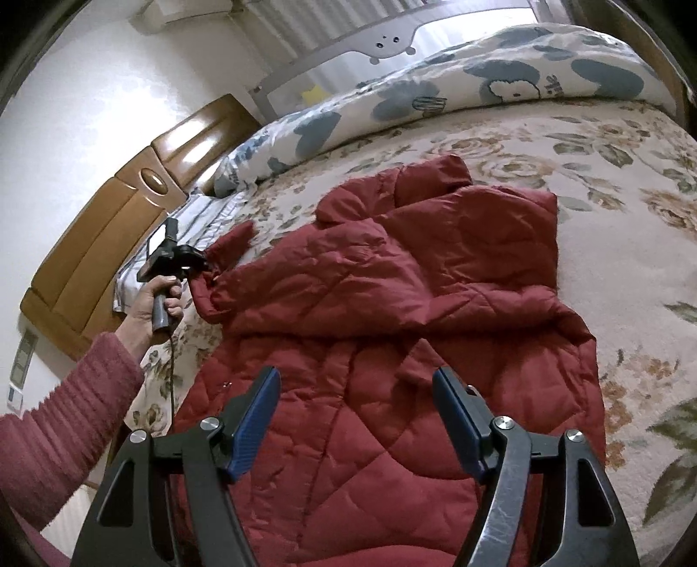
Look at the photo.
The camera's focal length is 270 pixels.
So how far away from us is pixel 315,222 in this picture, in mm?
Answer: 433 mm
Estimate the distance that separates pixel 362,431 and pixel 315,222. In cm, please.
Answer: 34.3 cm
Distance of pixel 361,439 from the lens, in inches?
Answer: 7.0 in
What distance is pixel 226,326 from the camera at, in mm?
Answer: 344 mm
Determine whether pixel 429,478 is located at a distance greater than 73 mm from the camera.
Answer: yes
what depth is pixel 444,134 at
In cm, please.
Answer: 52.1 cm
